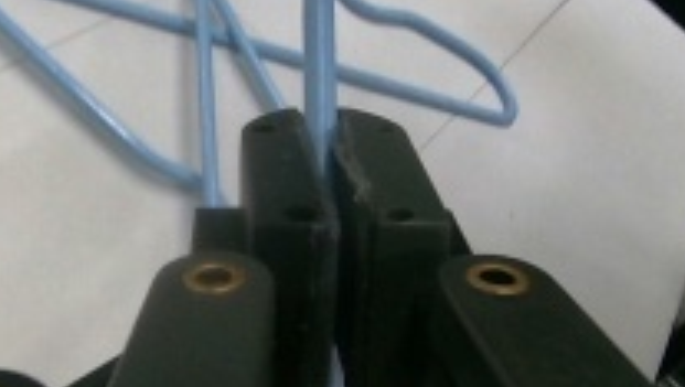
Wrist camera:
Operator: Work out how far the surface at x=640, y=239 is from the surface at x=1, y=229. I need it in cm. Reply in plain English.
Robot: Straight line: 22.8 centimeters.
Operator: What distance is the surface at x=1, y=229 from the camera at, in cm? Reply in plain English.
Robot: 15.6 centimeters from the camera.
Operator: What's the camera's distance to the surface at x=514, y=21, in cm? Reply in plain English.
Robot: I'd estimate 32.7 centimeters.
Operator: At what distance from the camera does the surface at x=673, y=266 appear, in cm? Reply in plain English.
Robot: I'd say 28.4 centimeters.
Operator: Work out how far the surface at x=640, y=239 is from the camera's viewpoint. I need it in cm. Reply in plain English.
Robot: The camera is 28.3 centimeters from the surface at x=640, y=239.
Operator: The surface at x=143, y=170 closer than the surface at x=38, y=372? Yes or no?
Robot: No.
